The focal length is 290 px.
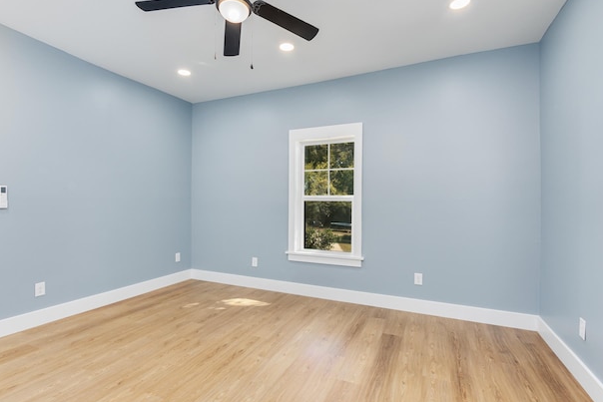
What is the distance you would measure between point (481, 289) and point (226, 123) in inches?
152

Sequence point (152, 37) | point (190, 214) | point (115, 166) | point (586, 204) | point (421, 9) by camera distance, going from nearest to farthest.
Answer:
point (586, 204), point (421, 9), point (152, 37), point (115, 166), point (190, 214)

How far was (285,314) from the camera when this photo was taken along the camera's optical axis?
10.3 ft

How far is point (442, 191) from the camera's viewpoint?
3099mm

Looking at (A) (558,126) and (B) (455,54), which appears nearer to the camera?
(A) (558,126)

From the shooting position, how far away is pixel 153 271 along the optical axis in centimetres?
396

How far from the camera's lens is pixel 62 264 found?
2995mm

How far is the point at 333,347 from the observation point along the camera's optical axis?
2424 mm

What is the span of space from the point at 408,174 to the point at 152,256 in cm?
347

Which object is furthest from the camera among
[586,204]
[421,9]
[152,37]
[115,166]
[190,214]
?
[190,214]

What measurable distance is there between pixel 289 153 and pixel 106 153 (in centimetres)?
217

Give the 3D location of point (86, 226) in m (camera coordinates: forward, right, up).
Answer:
(3.21, -2.37, -0.29)

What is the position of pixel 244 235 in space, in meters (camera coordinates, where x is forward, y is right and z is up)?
(4.20, -0.83, -0.50)

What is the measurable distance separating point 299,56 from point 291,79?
23.6 inches

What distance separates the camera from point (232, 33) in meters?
1.99

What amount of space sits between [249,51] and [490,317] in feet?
11.9

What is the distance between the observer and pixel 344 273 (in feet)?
11.7

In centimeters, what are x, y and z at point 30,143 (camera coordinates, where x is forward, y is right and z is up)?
(277, -256, 55)

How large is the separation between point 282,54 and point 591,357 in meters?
3.45

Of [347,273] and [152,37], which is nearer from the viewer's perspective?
[152,37]

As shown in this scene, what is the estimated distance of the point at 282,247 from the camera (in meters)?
3.94

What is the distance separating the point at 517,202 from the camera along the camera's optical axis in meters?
2.81

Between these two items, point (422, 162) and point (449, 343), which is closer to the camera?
point (449, 343)
